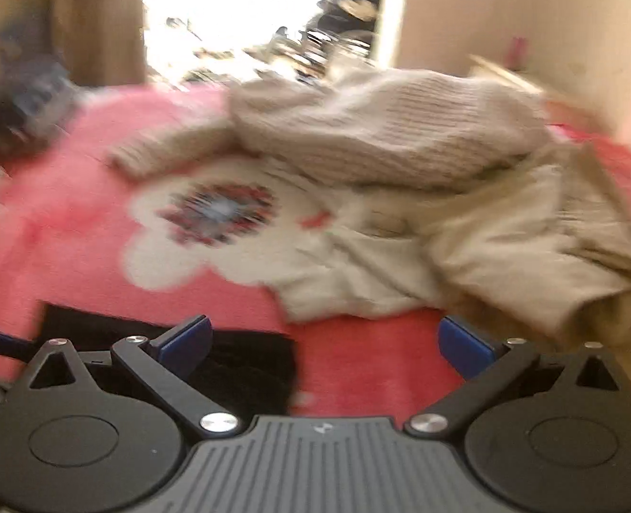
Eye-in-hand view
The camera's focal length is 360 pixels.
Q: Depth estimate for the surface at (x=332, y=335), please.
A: Around 27.7cm
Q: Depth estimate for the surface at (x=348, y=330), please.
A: Around 28.2cm
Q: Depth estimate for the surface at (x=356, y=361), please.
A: Around 26.3cm
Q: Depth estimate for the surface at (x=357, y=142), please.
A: Around 36.7cm
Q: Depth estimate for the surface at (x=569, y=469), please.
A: Around 3.8cm
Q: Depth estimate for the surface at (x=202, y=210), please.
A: Around 38.8cm
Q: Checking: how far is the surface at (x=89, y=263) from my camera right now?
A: Around 30.8cm
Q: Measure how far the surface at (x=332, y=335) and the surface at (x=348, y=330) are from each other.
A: Around 1.4cm
